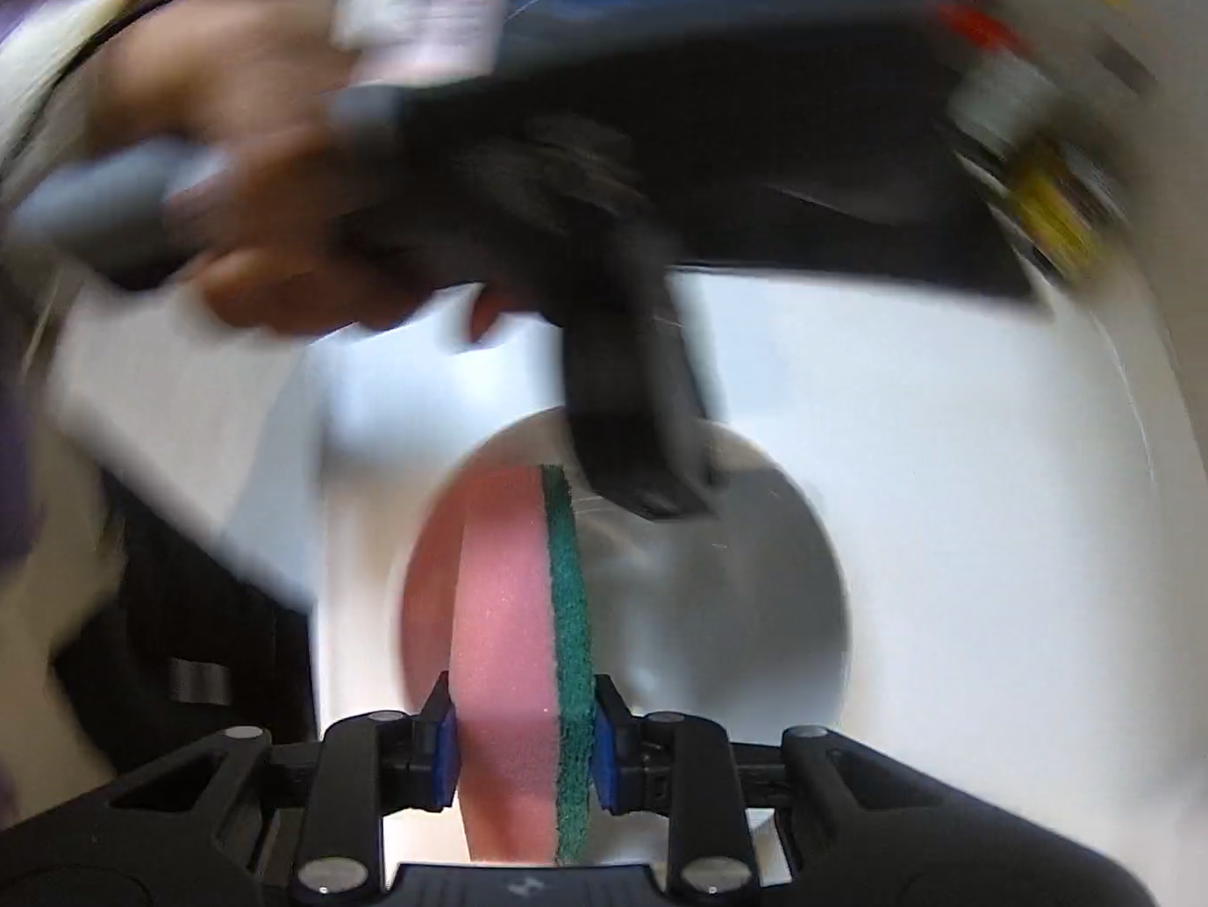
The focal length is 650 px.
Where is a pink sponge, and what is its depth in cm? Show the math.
Location: (502, 622)
Edges: (449, 669), (555, 663)
Apparent span = sqrt((555 - 449)^2 + (669 - 663)^2) = 106 px
True span: about 1.9 cm
Distance from the camera = focal length * true span / apparent span = 650 * 1.9 / 106 = 11.7 cm
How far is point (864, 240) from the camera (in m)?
0.387
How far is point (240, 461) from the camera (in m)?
1.181
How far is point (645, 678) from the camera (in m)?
0.295
